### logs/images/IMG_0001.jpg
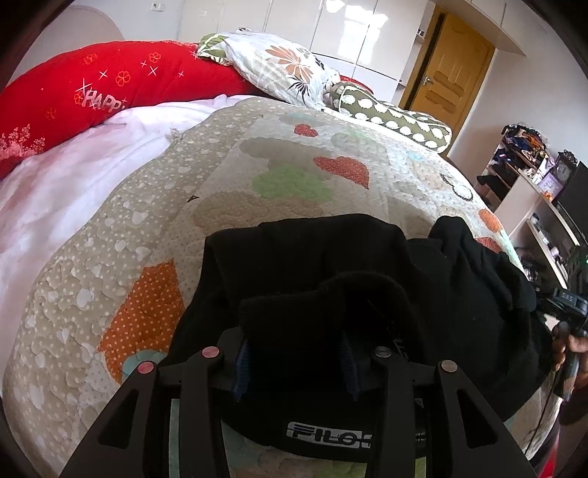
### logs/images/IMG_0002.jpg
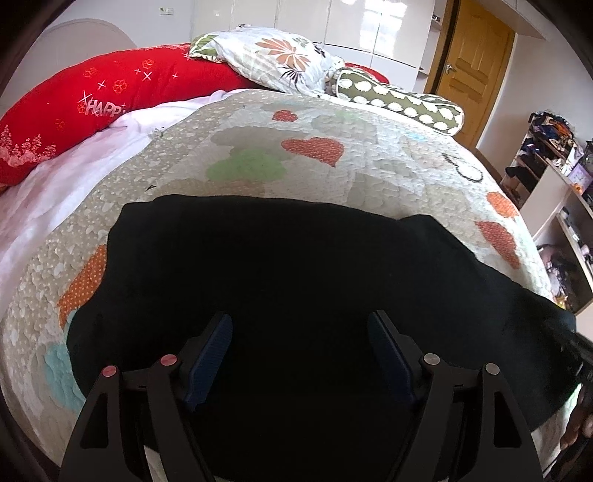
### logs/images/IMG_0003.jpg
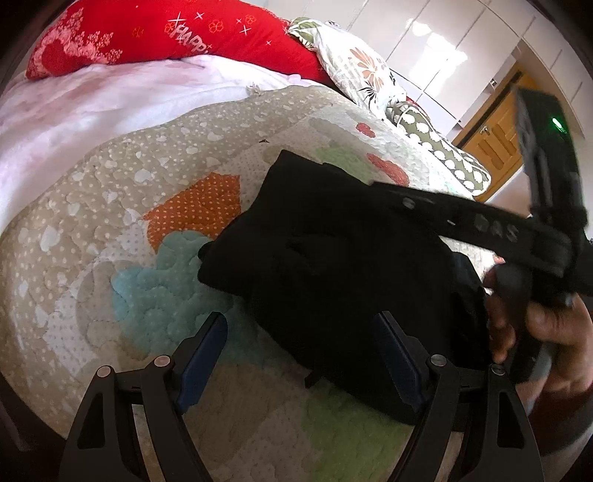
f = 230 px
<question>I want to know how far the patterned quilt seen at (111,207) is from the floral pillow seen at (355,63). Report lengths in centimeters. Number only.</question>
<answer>72.4</answer>
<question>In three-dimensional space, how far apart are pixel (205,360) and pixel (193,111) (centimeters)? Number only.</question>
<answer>29.9</answer>
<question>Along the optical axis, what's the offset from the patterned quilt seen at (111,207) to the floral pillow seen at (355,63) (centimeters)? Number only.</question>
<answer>36.8</answer>
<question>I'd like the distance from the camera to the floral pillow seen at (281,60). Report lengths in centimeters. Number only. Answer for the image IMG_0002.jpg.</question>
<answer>48.1</answer>
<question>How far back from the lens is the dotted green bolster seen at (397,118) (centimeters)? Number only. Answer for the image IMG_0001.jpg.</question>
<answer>58.3</answer>
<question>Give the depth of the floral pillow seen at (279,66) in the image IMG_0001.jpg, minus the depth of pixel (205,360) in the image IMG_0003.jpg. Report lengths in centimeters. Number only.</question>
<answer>40.0</answer>
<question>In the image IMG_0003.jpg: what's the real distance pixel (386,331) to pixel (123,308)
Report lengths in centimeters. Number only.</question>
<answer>13.9</answer>
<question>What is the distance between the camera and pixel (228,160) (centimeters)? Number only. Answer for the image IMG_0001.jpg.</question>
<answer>29.6</answer>
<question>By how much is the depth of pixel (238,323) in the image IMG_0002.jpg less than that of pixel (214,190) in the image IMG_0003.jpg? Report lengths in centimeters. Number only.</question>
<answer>6.2</answer>
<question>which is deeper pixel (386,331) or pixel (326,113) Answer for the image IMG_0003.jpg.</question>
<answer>pixel (326,113)</answer>
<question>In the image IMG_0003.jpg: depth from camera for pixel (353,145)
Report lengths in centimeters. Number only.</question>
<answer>36.6</answer>
